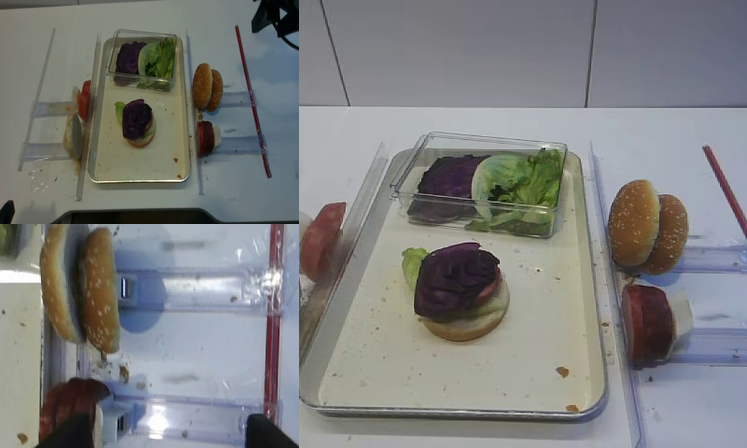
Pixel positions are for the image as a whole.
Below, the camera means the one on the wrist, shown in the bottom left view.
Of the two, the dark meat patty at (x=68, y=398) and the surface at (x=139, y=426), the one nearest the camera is the dark meat patty at (x=68, y=398).
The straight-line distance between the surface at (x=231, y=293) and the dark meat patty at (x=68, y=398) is 15.4 centimetres.
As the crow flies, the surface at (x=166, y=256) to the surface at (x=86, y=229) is 7.3 centimetres.
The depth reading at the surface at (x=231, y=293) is 30.3 centimetres.
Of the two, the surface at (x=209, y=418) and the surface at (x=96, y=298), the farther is the surface at (x=209, y=418).
